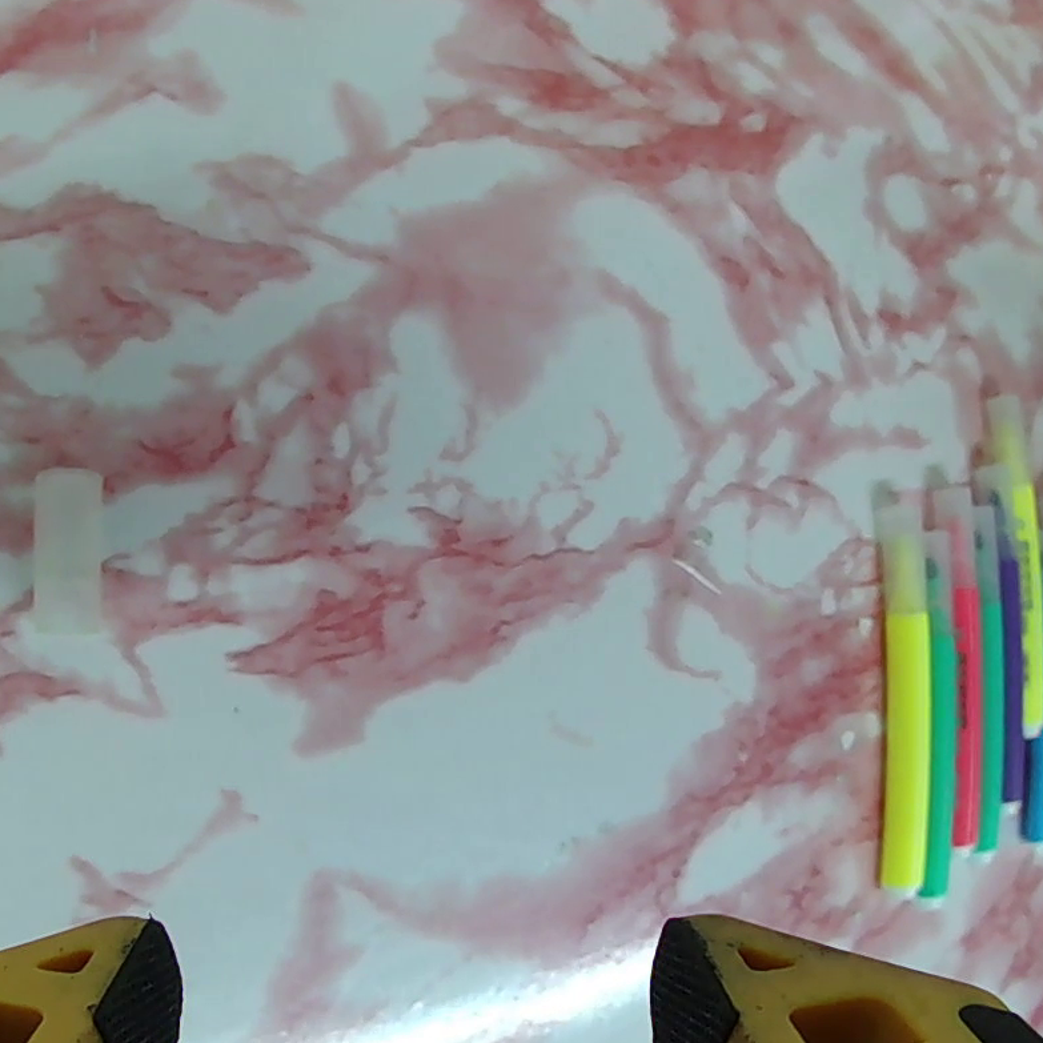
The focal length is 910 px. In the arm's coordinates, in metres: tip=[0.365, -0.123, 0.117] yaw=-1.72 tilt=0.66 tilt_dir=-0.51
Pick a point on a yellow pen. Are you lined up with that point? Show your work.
Yellow pen: pixel (898, 522)
Spot straight below the gripper: (233, 788)
Gap right in the picture ≈ 0.210 m
Gap up in the picture ≈ 0.068 m
Picture right, in the arm's axes = (cos(yaw), sin(yaw)) = (cos(-1.72), sin(-1.72)) = (-0.149, -0.989)
Picture up, in the arm's axes = (-sin(yaw), cos(yaw)) = (0.989, -0.149)
Move = gap right × picture right + gap up × picture up = 0.210 × (-0.149, -0.989) + 0.068 × (0.989, -0.149) = (0.036, -0.218) m
New position = tip + move = (0.365, -0.123) + (0.036, -0.218) = (0.401, -0.341) m
Distance to move = √(0.036² + (-0.218)²) = 0.221 m
Lined up (within 0.02 m)? 0.221 ≥ 0.02, so no
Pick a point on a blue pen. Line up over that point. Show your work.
Blue pen: pixel (1041, 821)
Spot straight below the gripper: (233, 788)
Gap right in the picture ≈ 0.305 m
Gap up in the picture ≈ -0.050 m
Picture right, in the arm's axes = (cos(yaw), sin(yaw)) = (cos(-1.72), sin(-1.72)) = (-0.149, -0.989)
Picture up, in the arm's axes = (-sin(yaw), cos(yaw)) = (0.989, -0.149)
Move = gap right × picture right + gap up × picture up = 0.305 × (-0.149, -0.989) + (-0.050) × (0.989, -0.149) = (-0.095, -0.294) m
New position = tip + move = (0.365, -0.123) + (-0.095, -0.294) = (0.270, -0.417) m
Distance to move = √((-0.095)² + (-0.294)²) = 0.309 m
Lined up to begin with (within 0.02 m)? 0.309 ≥ 0.02, so no
